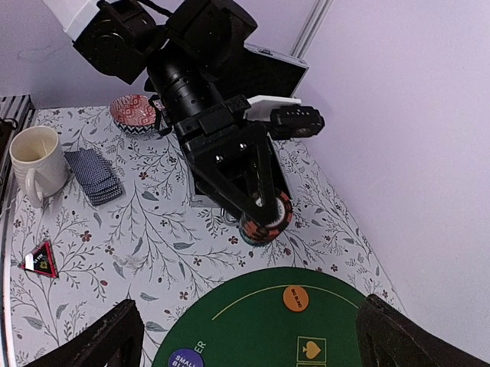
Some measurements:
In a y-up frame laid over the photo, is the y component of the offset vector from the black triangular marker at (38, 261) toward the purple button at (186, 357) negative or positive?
negative
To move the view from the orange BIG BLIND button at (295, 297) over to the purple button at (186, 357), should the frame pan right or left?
left
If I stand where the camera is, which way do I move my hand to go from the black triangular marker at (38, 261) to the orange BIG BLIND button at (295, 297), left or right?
right
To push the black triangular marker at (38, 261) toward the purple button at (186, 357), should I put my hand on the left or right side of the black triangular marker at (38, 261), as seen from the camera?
left
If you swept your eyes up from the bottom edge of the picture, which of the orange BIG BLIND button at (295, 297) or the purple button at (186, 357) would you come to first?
the purple button
